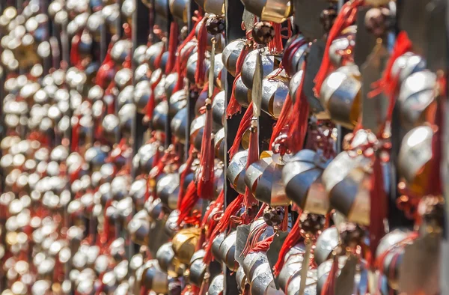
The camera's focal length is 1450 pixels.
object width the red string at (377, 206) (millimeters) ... 10
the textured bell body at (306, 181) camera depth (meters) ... 0.982
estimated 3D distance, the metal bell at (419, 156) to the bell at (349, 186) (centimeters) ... 8.7
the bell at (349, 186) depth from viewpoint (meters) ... 0.890
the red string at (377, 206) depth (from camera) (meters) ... 0.875
